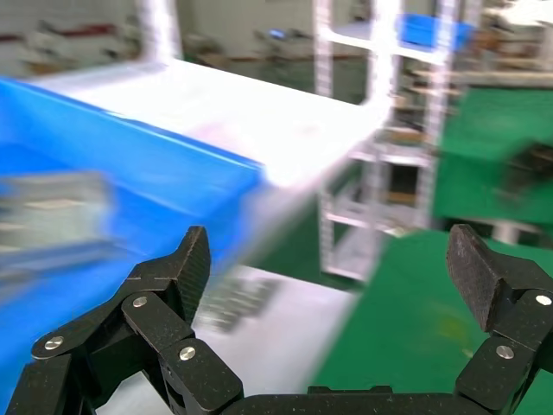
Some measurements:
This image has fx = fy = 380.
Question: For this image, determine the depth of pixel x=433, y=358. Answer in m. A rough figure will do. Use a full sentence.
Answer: From the lens, pixel x=433, y=358 is about 0.53 m away.

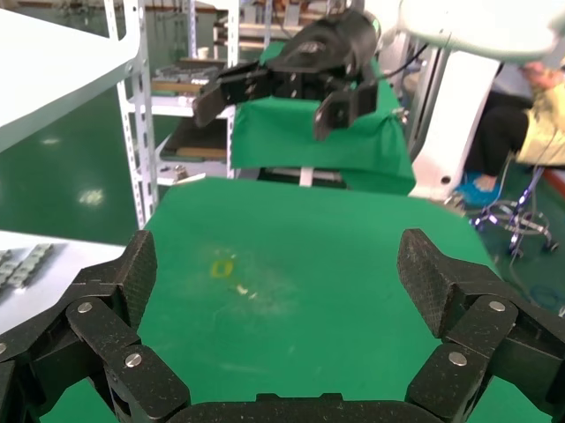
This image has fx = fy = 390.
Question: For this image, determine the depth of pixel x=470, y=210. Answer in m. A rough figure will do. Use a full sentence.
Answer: From the lens, pixel x=470, y=210 is about 2.43 m away.

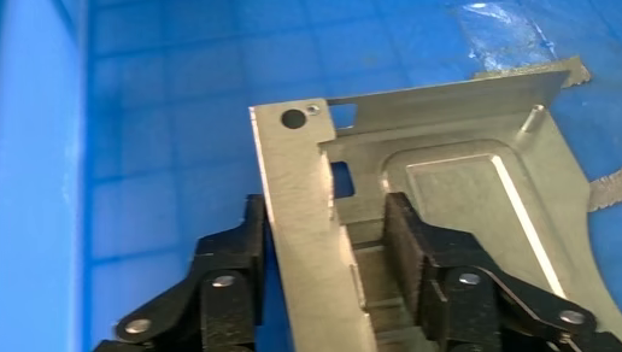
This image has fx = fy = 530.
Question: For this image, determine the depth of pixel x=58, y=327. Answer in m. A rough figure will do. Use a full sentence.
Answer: From the lens, pixel x=58, y=327 is about 0.16 m away.

